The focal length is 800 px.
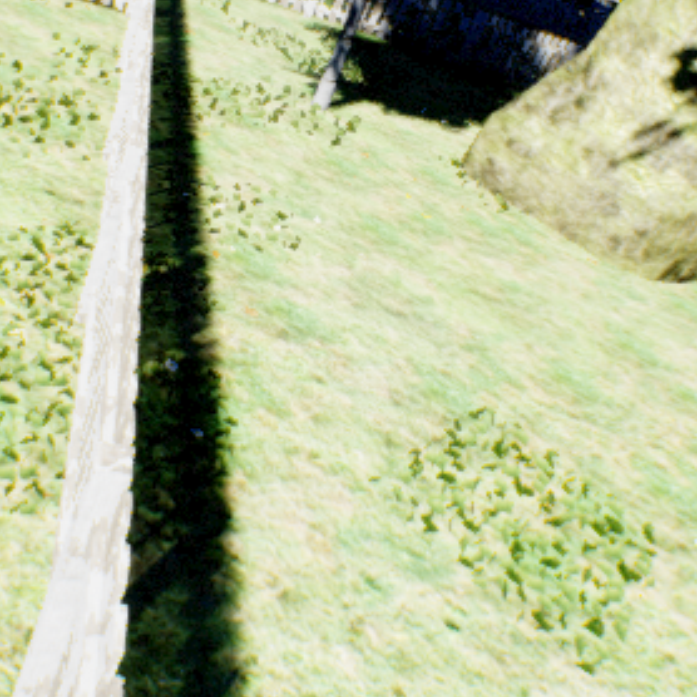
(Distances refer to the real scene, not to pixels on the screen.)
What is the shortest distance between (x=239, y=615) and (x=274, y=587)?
0.26m

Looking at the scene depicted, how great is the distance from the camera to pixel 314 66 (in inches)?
483

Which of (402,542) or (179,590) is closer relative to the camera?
(179,590)

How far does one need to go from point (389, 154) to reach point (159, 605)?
7.44 meters

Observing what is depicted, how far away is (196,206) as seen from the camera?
708cm

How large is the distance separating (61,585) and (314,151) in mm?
7132

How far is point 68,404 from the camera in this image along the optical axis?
180 inches

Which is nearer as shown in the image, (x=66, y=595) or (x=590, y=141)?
(x=66, y=595)

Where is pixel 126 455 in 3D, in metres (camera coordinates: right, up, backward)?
(-0.73, -0.32, -2.72)

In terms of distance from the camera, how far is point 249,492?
4.69 meters

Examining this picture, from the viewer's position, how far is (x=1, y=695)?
3378 millimetres

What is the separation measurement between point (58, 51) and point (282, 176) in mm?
3208

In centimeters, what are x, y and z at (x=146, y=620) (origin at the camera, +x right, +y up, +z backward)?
(-90, -116, -386)

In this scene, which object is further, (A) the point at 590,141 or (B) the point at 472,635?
(A) the point at 590,141

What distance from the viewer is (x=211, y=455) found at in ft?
15.5

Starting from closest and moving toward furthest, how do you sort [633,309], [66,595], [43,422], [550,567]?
[66,595], [43,422], [550,567], [633,309]

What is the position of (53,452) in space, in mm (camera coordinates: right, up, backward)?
(-1546, -509, -4350)

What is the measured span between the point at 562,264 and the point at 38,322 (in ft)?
20.5

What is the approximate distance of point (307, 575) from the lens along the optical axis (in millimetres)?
4415

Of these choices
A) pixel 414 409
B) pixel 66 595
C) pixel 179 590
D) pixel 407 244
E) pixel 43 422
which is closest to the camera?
pixel 66 595

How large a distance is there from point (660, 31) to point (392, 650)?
795cm

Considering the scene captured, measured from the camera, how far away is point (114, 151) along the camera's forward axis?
21.9 ft

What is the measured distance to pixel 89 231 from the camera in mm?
6092
